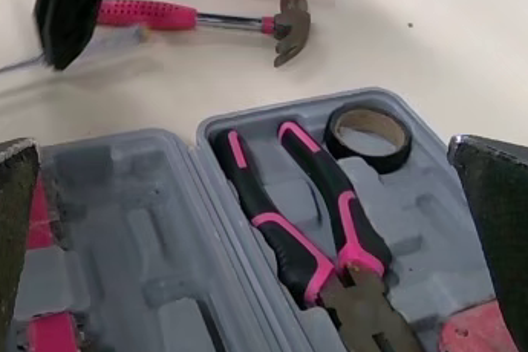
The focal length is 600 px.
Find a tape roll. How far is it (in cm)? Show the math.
Position in the image: (357, 121)
Edges: (327, 122), (409, 152)
Apparent span = √((409 − 327)² + (152 − 122)²) = 87 px
Actual span ≈ 4.3 cm
Distance from the camera = focal length × actual span / apparent span = 600 × 4.3 / 87 = 29.7 cm
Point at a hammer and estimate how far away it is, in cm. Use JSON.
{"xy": [288, 28], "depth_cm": 39.0}
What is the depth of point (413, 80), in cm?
36.7
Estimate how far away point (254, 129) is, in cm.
30.5
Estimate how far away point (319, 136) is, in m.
0.311
